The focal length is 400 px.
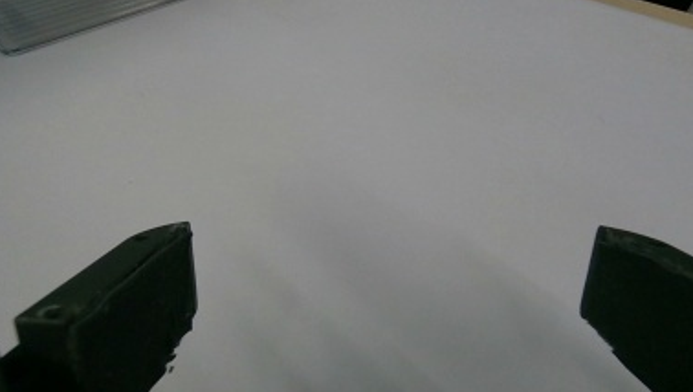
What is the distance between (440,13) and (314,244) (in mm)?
236

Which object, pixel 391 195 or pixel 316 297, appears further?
pixel 391 195

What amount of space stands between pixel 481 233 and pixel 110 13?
12.67 inches

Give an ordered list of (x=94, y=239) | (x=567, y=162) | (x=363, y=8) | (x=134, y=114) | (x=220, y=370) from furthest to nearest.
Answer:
1. (x=363, y=8)
2. (x=134, y=114)
3. (x=567, y=162)
4. (x=94, y=239)
5. (x=220, y=370)

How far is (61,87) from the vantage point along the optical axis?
0.815 feet

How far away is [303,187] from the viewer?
0.624 ft

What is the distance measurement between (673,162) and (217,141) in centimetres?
23.6

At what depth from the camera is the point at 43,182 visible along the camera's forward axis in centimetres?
19.3

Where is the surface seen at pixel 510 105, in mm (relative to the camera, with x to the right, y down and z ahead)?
(96, -53, 233)

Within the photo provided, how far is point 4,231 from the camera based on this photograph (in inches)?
6.82

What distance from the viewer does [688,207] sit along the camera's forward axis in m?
0.180

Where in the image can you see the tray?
(72, 13)

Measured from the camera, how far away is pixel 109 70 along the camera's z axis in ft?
0.856

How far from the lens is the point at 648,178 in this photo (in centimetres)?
19.3

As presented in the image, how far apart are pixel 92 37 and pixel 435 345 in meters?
0.313

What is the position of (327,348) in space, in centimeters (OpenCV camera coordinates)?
(-0.7, 5.4, 13.8)

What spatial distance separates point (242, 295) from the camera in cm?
15.2

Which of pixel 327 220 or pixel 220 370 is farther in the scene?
pixel 327 220
